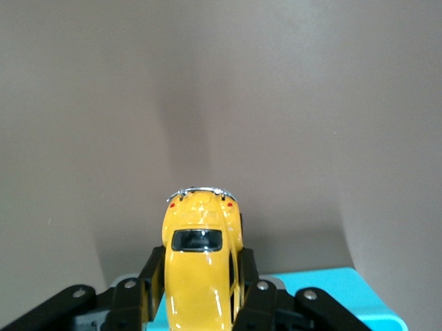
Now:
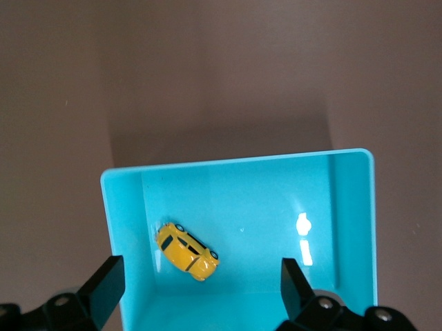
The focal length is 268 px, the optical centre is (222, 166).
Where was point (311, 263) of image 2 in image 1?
out of view
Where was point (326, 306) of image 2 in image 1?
on the gripper
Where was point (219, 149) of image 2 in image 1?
hidden
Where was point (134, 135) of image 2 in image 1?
[123, 254]
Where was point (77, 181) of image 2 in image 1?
hidden
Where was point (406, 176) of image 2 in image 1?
out of view
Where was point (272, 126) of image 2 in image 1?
[277, 241]
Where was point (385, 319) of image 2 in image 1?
on the gripper
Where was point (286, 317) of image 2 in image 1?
on the gripper
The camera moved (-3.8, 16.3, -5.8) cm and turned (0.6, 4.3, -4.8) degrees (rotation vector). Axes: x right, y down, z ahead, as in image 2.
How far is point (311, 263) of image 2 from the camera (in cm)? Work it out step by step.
In image 1: out of view, so can't triangulate
Estimated depth ≈ 42.1 cm
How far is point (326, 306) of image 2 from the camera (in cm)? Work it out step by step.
In image 1: it moves with the camera, so can't triangulate
Estimated depth ≈ 10.1 cm
